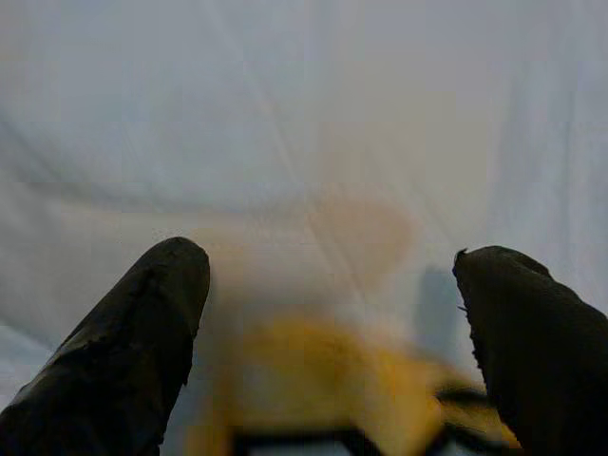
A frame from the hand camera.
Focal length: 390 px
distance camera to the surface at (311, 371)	114 millimeters.
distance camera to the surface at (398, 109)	133 millimeters.
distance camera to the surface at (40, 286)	112 millimeters.
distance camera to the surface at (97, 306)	69 millimeters.
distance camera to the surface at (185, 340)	80 millimeters.
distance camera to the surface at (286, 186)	118 millimeters.
